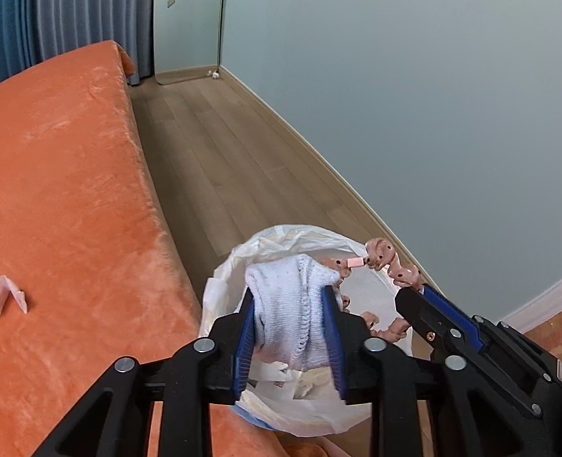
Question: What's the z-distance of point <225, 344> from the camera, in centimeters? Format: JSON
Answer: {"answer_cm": 8}

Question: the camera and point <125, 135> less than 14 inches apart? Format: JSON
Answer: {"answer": false}

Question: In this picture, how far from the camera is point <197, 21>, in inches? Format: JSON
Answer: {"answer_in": 56}

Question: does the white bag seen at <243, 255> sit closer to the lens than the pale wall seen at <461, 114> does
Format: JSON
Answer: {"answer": true}

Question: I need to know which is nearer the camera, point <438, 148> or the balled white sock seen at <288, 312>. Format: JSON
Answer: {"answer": "balled white sock seen at <288, 312>"}

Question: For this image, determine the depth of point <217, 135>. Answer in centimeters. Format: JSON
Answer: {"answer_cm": 129}

